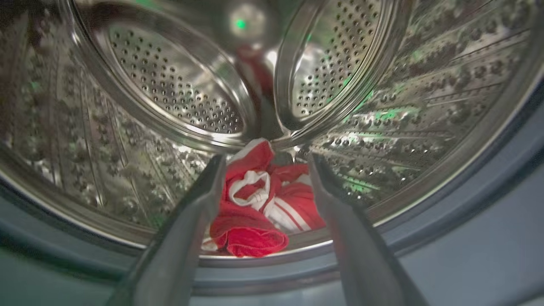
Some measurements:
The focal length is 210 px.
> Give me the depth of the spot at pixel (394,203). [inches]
7.9 inches.
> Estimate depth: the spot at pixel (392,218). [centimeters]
I'd say 19.5 centimeters.
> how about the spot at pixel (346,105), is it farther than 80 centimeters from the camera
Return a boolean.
false
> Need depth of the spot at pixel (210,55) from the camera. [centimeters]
The depth is 39.4 centimeters.
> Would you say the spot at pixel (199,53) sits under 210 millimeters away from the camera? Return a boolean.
false
